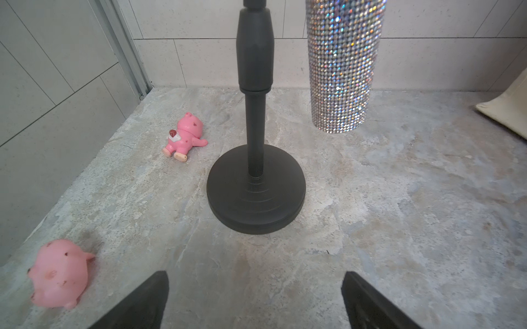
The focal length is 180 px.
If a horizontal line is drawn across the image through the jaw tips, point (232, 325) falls below it.
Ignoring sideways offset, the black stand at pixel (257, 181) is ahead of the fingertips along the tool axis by 0.112m.
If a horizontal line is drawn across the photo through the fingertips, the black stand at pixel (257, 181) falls above it.
